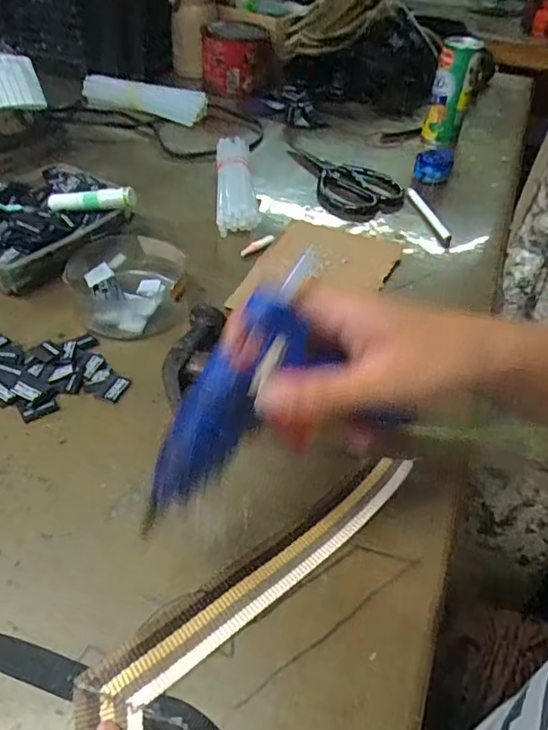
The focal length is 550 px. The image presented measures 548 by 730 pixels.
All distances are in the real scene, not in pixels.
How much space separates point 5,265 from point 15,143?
270 mm

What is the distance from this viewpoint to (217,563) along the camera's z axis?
313mm

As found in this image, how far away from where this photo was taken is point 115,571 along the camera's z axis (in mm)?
312

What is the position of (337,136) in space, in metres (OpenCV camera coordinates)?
(0.090, -0.326, 0.781)

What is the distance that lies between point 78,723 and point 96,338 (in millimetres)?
275

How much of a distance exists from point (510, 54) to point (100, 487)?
1164mm

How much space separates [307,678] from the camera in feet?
0.916

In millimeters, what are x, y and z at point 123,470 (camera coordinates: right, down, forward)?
(-99, 69, 358)

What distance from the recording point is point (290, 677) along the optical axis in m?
0.279

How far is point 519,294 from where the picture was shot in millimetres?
579

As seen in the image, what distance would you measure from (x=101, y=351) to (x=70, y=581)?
0.186 metres

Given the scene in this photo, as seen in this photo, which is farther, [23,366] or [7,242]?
[7,242]

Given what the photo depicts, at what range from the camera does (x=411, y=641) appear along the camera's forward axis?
29.6 centimetres

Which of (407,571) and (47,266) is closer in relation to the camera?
(407,571)

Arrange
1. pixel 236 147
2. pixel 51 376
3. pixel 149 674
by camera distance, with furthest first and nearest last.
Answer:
pixel 236 147
pixel 51 376
pixel 149 674

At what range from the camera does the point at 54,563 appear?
1.030 ft

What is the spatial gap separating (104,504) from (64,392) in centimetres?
10.2

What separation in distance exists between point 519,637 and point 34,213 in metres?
0.558

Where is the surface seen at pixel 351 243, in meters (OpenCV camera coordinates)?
(0.081, -0.127, 0.571)

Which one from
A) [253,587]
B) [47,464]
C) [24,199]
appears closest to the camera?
[253,587]

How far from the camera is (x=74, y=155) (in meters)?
0.673

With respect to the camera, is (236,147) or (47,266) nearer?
(47,266)

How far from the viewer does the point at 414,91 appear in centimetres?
82.7
